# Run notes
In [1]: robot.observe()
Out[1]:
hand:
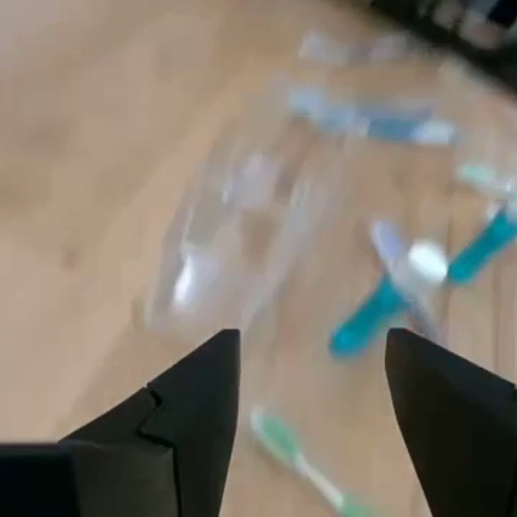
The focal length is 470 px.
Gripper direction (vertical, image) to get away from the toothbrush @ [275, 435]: up.
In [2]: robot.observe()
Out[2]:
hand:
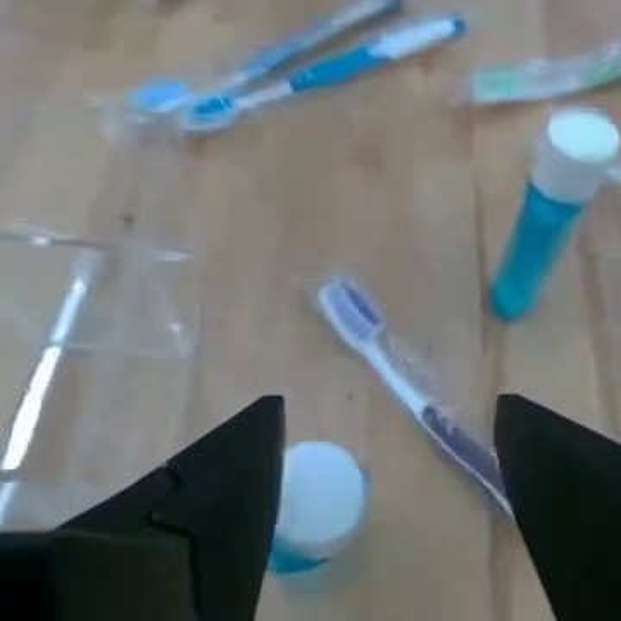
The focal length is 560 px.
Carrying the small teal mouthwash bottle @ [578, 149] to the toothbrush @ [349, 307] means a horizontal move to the left in the frame.
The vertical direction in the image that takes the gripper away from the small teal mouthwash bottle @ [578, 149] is down.
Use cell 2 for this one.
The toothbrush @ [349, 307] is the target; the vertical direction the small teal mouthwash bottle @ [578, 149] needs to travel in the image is down.
